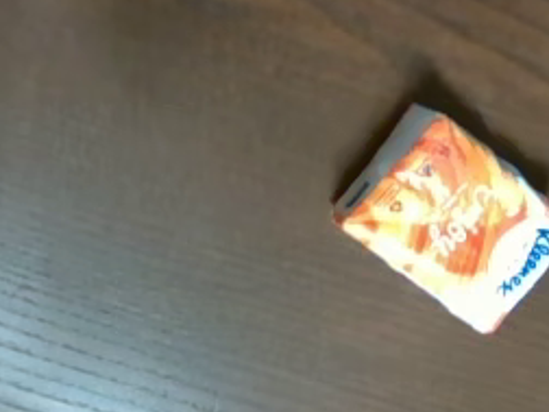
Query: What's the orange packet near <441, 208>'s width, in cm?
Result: 5.2 cm
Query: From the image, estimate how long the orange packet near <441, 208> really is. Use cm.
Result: 7.3 cm
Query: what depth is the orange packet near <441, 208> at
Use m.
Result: 0.247 m
